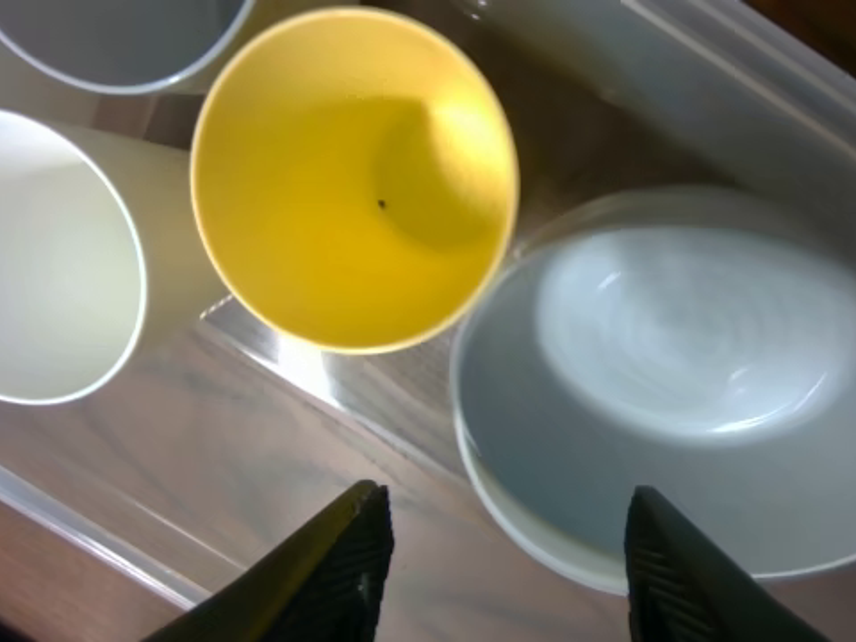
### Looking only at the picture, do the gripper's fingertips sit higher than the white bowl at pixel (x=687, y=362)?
No

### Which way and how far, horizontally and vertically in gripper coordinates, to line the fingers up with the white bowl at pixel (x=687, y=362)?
Right 69 mm, then down 34 mm

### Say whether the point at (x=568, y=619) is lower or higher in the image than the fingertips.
Lower

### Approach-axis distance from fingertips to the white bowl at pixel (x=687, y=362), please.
119 mm

